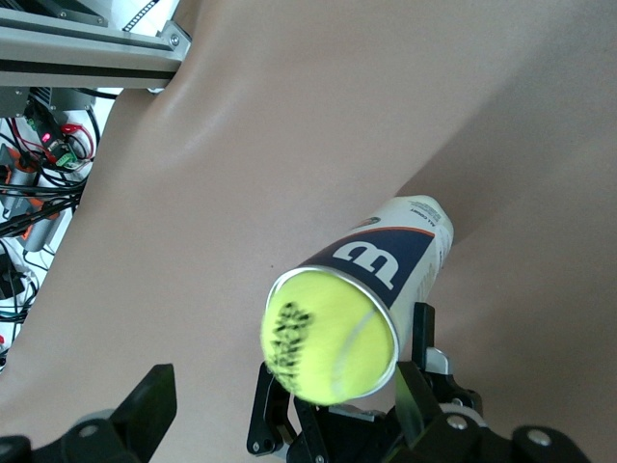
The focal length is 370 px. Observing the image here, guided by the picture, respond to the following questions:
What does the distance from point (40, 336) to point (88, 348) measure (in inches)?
5.20

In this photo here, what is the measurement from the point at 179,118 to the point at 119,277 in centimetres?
27.5

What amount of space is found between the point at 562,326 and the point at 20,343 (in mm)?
918

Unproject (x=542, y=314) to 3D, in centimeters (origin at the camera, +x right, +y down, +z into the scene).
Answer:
(21.6, 7.6, 34.5)

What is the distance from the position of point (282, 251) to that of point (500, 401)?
28.1cm

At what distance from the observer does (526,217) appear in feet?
1.065

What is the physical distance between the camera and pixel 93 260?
570 mm

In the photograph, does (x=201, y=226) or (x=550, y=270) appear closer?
(x=550, y=270)

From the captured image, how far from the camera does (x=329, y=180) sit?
383 millimetres

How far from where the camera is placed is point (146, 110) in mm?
435

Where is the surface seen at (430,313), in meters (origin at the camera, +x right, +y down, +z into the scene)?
(0.069, 0.047, 0.215)

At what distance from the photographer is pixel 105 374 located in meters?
0.655

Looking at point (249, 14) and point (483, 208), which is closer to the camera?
point (483, 208)

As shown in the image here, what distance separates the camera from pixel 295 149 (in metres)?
0.386

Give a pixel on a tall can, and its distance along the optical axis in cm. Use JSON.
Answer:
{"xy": [400, 253], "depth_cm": 22.2}

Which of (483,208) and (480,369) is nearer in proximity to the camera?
(483,208)

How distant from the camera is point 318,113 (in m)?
0.366

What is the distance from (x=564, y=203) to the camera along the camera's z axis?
1.017 ft
